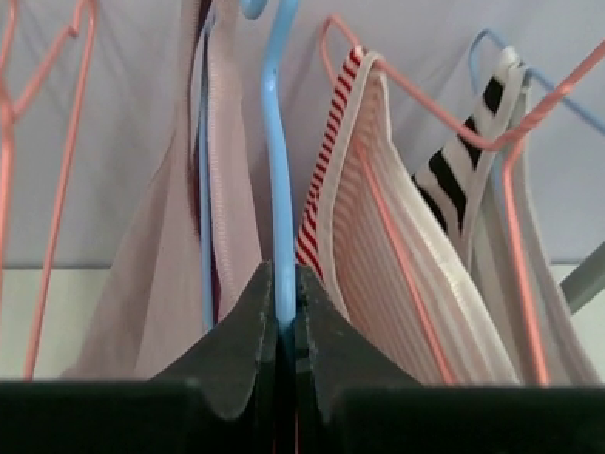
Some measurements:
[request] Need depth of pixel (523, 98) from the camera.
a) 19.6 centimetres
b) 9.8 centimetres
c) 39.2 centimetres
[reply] c
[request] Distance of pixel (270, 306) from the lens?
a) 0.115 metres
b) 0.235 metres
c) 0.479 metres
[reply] a
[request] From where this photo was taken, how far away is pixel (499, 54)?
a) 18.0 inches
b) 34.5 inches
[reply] a
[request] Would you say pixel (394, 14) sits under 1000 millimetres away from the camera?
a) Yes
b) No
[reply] a
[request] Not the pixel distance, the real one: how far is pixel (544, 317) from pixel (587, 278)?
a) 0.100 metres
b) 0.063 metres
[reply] b
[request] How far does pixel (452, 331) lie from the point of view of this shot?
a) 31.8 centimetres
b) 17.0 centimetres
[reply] a
